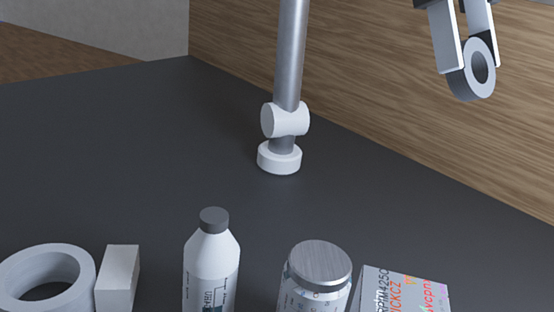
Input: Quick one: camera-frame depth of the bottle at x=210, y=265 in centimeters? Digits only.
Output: 45.7
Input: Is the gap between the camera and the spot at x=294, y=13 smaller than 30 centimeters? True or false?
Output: false
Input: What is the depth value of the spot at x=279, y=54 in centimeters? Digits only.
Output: 75.8
